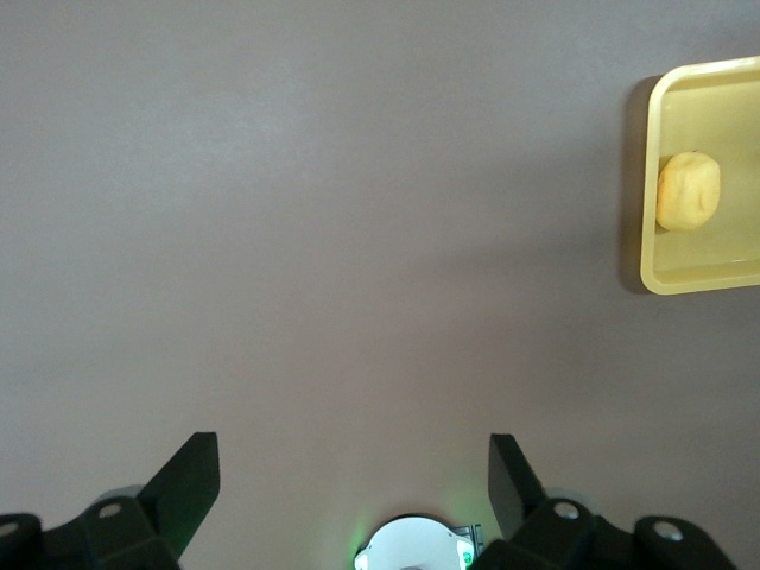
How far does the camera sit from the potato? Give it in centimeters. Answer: 52.0
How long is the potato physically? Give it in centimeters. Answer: 9.0
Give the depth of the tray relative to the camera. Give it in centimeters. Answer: 57.5
